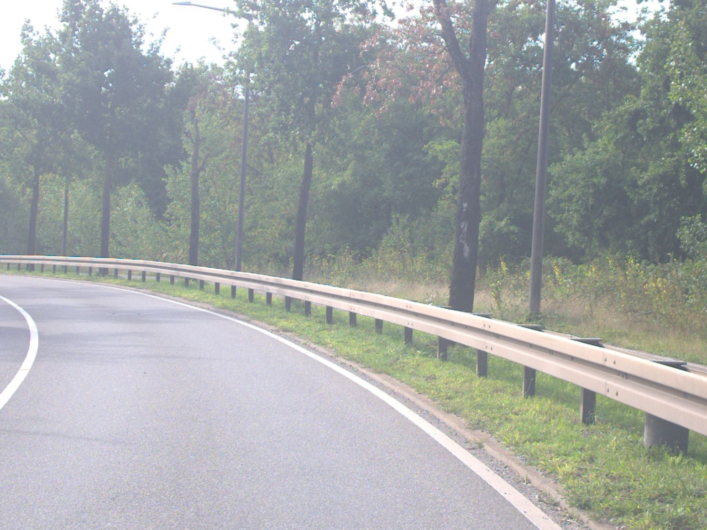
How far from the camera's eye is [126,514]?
8.77 metres

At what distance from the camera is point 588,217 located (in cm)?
4671

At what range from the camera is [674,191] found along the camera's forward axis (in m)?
43.5

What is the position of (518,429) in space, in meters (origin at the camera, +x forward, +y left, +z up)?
(11.87, -1.25, -1.24)

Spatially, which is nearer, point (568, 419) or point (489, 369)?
point (568, 419)

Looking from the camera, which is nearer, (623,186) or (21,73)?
(623,186)

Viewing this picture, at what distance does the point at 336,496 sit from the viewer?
941 cm

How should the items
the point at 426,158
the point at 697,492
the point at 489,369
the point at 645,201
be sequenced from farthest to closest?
the point at 426,158 → the point at 645,201 → the point at 489,369 → the point at 697,492

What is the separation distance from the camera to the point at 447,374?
54.7ft

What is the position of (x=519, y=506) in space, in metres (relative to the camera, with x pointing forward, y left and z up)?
(9.03, -0.96, -1.39)

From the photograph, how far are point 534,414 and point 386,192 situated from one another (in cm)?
4824

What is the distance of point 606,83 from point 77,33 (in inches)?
730

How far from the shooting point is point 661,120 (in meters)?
45.0

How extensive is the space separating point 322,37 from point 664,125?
52.3 feet

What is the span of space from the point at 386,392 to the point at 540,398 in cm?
241

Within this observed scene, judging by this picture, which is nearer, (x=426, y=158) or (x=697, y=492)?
(x=697, y=492)

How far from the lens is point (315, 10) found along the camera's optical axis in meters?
31.6

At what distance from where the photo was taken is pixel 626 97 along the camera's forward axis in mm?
54564

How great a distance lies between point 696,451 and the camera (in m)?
9.73

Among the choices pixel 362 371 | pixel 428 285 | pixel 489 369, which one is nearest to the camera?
pixel 489 369

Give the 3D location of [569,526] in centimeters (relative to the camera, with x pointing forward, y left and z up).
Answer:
(841, -116, -139)

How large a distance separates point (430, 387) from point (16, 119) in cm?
5274

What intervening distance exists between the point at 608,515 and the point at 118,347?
1535 centimetres
